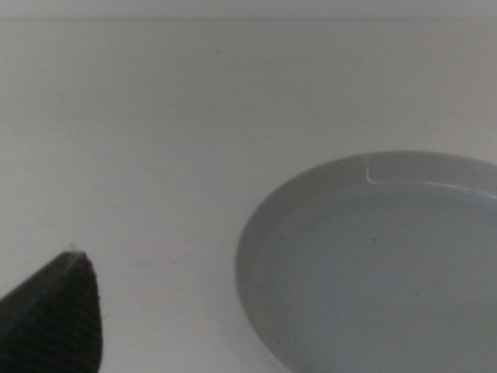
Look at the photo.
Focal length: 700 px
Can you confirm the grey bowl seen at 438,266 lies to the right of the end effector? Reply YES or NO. YES
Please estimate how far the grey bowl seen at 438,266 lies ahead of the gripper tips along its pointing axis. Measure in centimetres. Looks like 21 centimetres.
